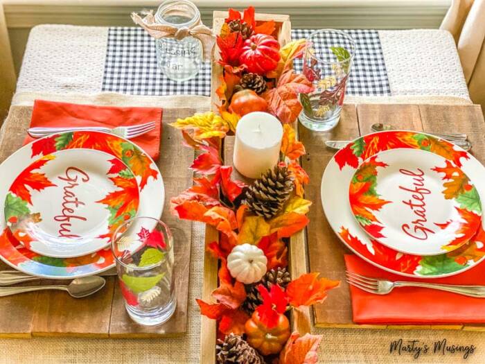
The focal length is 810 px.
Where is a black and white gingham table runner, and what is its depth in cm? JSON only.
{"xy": [152, 81], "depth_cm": 146.3}
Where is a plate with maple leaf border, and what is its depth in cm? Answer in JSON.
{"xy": [71, 202], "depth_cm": 122.3}
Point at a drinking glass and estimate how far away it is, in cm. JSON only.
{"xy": [146, 270], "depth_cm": 105.2}
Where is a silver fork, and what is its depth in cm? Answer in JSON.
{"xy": [116, 131], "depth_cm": 130.4}
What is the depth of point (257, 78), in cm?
128.2
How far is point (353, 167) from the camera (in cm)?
126.8
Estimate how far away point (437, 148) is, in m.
1.30
